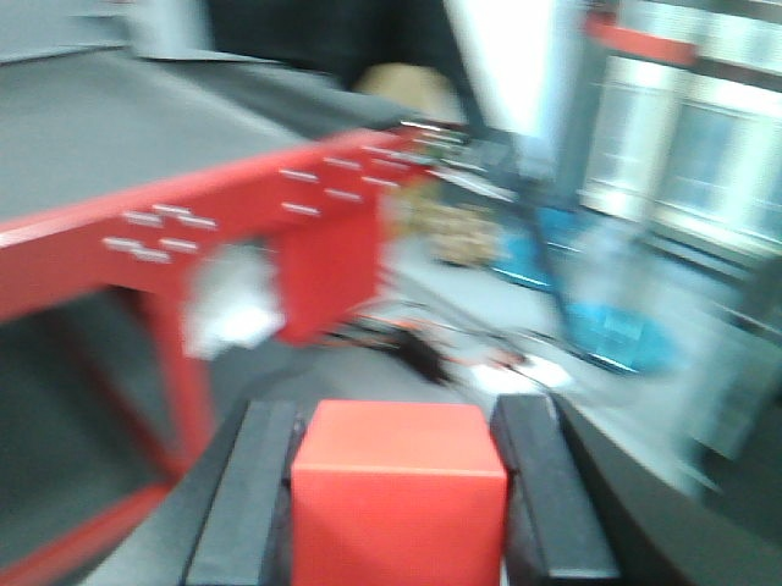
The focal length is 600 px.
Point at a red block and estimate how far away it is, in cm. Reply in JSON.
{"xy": [400, 482], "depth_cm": 9.4}
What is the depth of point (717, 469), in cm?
122.0
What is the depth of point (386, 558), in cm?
9.6
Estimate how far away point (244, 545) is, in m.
0.077
